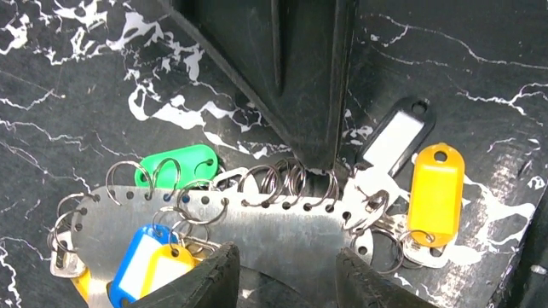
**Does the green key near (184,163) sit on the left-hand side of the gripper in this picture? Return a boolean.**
True

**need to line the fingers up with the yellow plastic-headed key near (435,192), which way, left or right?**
Right

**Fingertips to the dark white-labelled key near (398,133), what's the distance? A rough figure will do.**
8cm

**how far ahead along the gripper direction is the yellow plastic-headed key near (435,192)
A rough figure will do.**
3cm

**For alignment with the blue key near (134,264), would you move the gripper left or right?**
Left

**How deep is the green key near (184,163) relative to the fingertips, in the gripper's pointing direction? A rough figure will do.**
6cm

